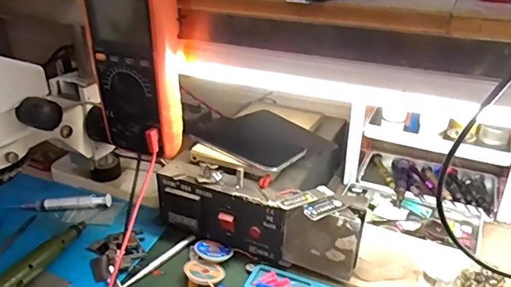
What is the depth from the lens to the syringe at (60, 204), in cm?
62.3
